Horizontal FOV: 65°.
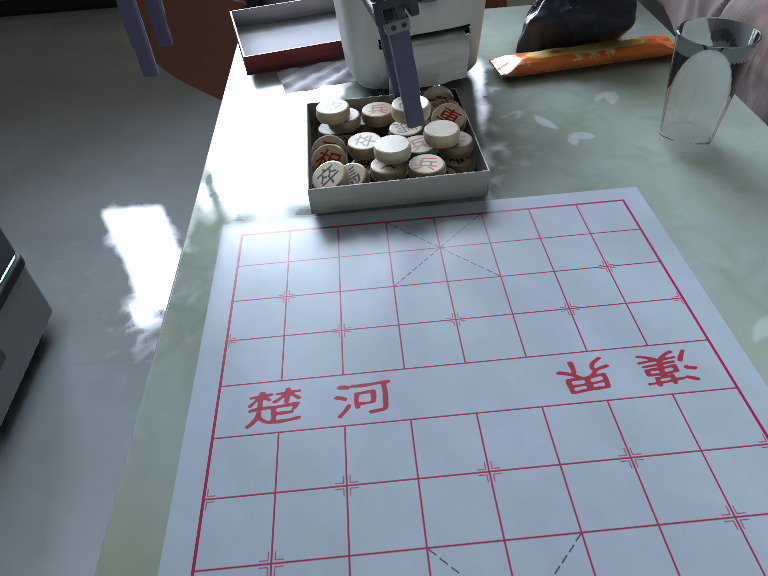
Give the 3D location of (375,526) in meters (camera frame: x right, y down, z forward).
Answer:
(-0.006, 0.155, 0.396)

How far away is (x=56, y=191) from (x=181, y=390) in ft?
4.026

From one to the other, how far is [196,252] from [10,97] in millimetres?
1688

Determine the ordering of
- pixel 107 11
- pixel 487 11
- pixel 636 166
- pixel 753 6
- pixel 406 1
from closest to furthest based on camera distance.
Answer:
1. pixel 406 1
2. pixel 636 166
3. pixel 487 11
4. pixel 753 6
5. pixel 107 11

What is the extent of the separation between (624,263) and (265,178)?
0.396m

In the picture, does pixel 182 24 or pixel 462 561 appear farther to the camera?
pixel 182 24

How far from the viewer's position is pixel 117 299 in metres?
1.195

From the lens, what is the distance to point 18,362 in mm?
1012

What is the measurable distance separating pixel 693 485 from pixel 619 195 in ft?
1.074

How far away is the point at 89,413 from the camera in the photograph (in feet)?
3.287

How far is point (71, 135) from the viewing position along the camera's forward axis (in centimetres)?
168.2

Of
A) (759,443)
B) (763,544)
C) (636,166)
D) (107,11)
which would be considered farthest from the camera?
(107,11)

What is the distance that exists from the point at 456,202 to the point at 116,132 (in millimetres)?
1361

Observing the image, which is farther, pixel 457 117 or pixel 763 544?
pixel 457 117

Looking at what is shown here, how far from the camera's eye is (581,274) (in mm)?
554

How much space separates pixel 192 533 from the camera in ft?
1.312

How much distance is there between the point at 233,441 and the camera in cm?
44.8

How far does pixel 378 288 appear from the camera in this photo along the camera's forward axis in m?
0.556

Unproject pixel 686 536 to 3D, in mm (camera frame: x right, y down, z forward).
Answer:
(189, 155, 380)

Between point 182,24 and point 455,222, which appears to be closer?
point 455,222

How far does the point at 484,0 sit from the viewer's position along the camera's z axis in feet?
2.569

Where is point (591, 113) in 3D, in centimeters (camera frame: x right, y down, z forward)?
(25.9, -21.8, 76.0)

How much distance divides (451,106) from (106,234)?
37.46 inches
